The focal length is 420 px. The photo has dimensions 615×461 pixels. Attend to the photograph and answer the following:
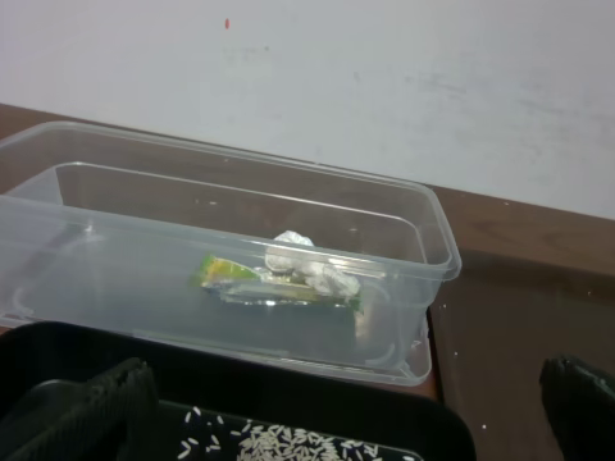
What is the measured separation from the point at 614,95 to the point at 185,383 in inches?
23.53

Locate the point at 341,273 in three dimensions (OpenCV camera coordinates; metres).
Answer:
(0.021, 0.025, 0.247)

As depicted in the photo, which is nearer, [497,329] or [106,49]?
[497,329]

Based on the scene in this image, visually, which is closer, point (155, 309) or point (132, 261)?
point (132, 261)

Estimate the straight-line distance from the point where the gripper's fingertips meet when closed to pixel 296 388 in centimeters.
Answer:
16.6

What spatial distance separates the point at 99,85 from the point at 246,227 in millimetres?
372

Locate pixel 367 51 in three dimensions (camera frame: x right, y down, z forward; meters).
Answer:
(0.077, -0.228, 0.525)

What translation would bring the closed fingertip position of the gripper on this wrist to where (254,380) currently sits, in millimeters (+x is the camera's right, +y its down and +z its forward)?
(-39, 55, 156)

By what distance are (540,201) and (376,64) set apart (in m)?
0.31

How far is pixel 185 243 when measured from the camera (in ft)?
0.81

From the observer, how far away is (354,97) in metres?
0.56

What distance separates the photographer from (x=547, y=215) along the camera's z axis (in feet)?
1.85

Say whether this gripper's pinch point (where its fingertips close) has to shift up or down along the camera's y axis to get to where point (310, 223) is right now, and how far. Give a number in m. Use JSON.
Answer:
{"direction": "up", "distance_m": 0.040}

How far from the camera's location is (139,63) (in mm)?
576

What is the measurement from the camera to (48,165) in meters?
0.35

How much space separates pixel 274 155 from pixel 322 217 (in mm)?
267

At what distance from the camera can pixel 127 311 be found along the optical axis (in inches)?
11.47

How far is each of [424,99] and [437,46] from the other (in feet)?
0.22

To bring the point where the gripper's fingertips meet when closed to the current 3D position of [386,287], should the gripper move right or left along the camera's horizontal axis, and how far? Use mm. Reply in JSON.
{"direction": "right", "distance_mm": 40}

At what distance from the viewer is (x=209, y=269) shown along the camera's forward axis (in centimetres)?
25.7

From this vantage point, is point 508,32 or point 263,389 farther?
point 508,32

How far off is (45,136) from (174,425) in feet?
0.79

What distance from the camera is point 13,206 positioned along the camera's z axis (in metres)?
0.25

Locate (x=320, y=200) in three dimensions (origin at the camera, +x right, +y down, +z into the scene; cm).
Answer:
(1.2, -2.6, 36.2)

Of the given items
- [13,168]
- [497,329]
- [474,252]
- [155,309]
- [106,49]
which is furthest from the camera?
[106,49]

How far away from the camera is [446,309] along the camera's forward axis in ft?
1.20

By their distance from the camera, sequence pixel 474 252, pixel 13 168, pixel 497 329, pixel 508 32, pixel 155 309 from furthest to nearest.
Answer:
pixel 508 32 > pixel 474 252 > pixel 497 329 > pixel 13 168 > pixel 155 309
